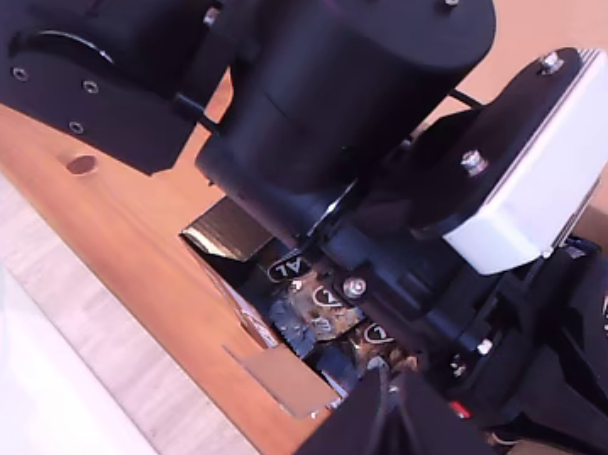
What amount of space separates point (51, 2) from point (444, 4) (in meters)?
0.111

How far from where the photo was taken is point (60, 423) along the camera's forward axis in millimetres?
487

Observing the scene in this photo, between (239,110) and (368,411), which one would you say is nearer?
(368,411)

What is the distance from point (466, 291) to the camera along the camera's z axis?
0.817 feet

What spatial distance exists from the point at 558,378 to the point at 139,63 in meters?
0.172

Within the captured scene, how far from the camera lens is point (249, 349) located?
48.4 centimetres

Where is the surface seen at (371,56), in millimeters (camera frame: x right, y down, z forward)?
(17, -43, 194)

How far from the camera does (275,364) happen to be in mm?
382

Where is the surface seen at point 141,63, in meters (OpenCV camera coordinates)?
(-0.048, -0.049, 0.236)

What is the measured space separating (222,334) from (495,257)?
0.326 metres

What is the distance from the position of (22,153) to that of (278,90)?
0.576m

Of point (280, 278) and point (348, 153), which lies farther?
point (280, 278)

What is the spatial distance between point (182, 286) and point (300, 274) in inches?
5.99

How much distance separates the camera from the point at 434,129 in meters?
0.233

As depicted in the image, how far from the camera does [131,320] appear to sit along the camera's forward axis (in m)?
0.542

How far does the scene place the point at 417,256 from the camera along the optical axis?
248mm

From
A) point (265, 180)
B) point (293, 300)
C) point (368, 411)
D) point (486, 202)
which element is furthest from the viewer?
point (293, 300)

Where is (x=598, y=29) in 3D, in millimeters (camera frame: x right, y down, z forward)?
(146, -98, 369)

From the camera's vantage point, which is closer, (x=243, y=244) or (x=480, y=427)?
(x=480, y=427)

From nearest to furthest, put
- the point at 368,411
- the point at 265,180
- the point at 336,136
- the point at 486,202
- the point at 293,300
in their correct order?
the point at 368,411, the point at 486,202, the point at 336,136, the point at 265,180, the point at 293,300

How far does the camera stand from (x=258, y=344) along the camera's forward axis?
1.598ft

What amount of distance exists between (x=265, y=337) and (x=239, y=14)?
9.56 inches

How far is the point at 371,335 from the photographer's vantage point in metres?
0.383
